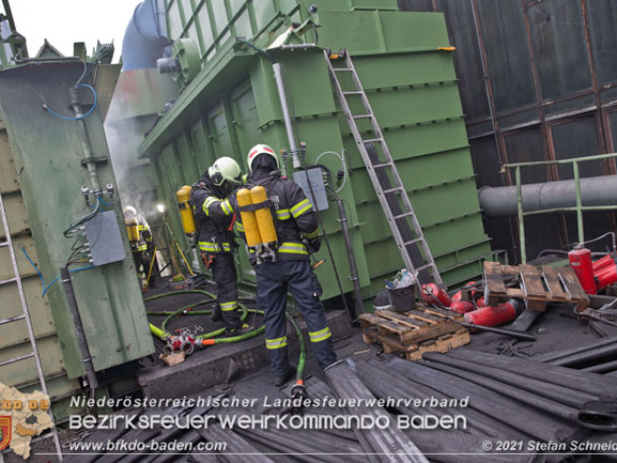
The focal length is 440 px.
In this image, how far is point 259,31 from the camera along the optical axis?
6.40 meters

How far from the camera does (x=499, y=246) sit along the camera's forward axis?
932cm

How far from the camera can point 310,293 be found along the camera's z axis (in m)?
4.46

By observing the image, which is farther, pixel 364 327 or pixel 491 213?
pixel 491 213

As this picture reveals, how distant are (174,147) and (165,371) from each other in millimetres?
6522

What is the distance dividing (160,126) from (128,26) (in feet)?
18.5

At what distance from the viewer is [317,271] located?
582 cm

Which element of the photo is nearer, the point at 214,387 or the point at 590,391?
the point at 590,391

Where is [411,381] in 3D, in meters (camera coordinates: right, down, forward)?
(0.90, 1.31, 3.83)

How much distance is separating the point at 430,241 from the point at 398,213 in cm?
99

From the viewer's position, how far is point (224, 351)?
5058mm

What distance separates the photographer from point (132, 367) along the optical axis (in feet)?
15.7

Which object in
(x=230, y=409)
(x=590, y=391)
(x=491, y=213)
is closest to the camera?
(x=590, y=391)

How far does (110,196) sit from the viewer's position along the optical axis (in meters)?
4.58

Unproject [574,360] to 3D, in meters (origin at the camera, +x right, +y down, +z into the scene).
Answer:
(2.18, 1.06, 3.60)

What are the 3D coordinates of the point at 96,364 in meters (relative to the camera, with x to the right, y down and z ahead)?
(-2.21, 1.39, 4.54)

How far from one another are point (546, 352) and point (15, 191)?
5.42 metres

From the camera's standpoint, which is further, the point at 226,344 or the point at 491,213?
the point at 491,213

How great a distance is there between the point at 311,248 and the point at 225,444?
6.64 feet

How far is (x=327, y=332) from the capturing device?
178 inches

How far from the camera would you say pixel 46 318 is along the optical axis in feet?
14.5

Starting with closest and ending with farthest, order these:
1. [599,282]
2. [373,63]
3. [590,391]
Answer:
[590,391]
[599,282]
[373,63]

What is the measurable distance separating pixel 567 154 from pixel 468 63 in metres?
2.81
